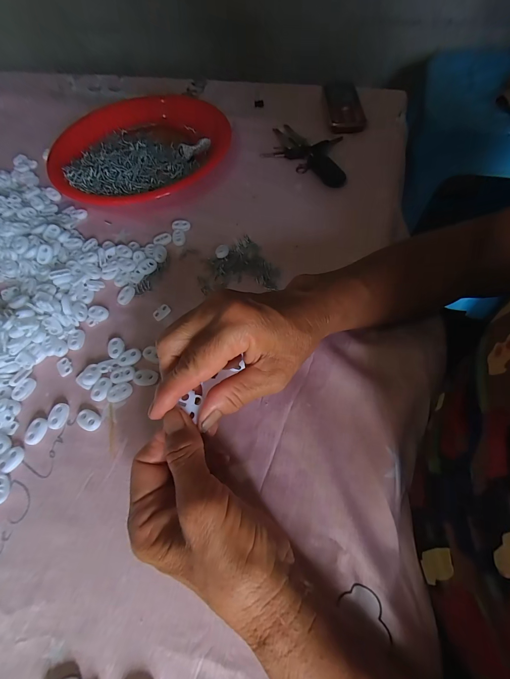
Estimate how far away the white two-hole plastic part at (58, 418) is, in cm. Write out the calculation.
Opposite edges: (64, 403), (52, 429)
Actual size ≈ 2.6 cm
Apparent size = sqrt((64 - 52)^2 + (429 - 403)^2) = 29 px
Focal length ≈ 300 px
Depth = focal length * actual size / apparent size = 300 * 2.6 / 29 = 26.9 cm
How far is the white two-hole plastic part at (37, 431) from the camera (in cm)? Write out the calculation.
Opposite edges: (43, 418), (28, 445)
Actual size ≈ 2.7 cm
Apparent size = sqrt((43 - 28)^2 + (445 - 418)^2) = 31 px
Depth = focal length * actual size / apparent size = 300 * 2.7 / 31 = 26.1 cm
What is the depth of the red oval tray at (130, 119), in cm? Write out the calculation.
Opposite edges: (47, 172), (230, 127)
Actual size ≈ 28.1 cm
Apparent size = sqrt((230 - 47)^2 + (172 - 127)^2) = 188 px
Depth = focal length * actual size / apparent size = 300 * 28.1 / 188 = 44.8 cm
